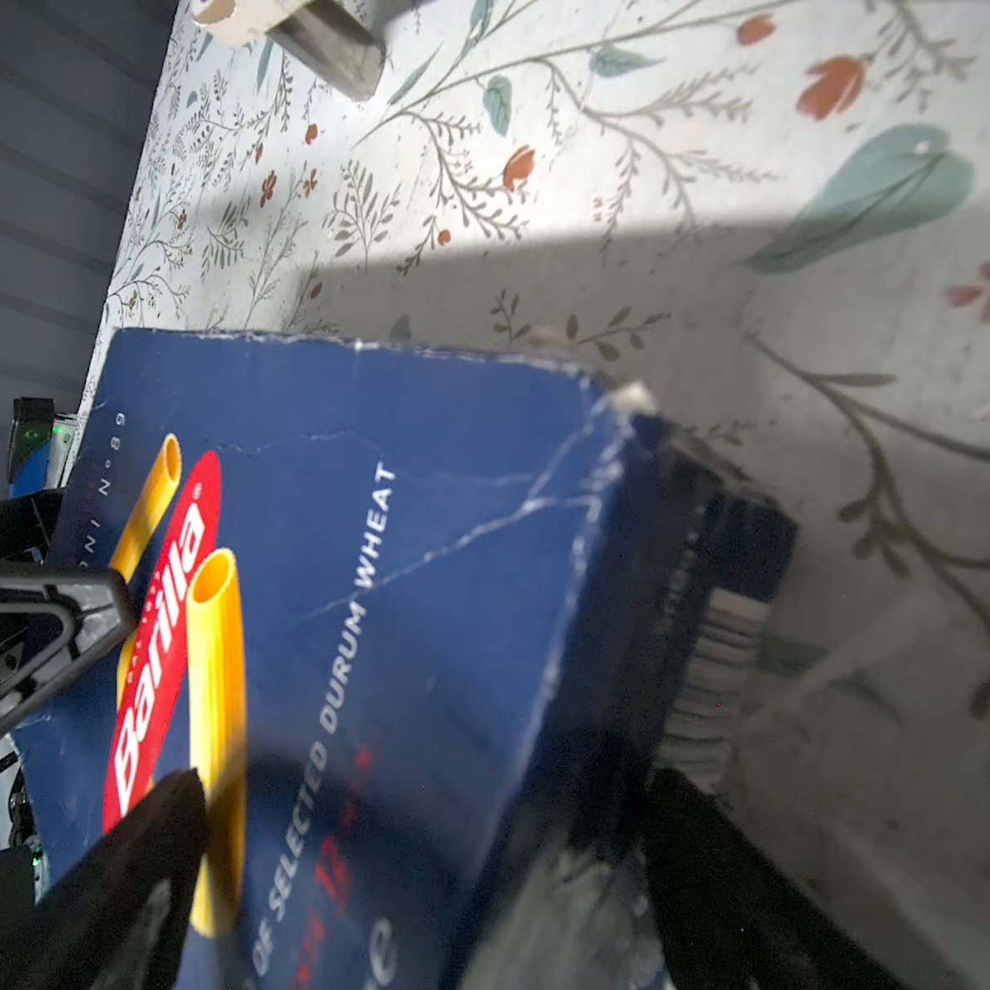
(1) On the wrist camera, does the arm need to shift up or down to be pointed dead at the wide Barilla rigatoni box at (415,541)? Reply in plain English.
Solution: To be aimed dead at the wide Barilla rigatoni box at (415,541), I should move in my camera view up.
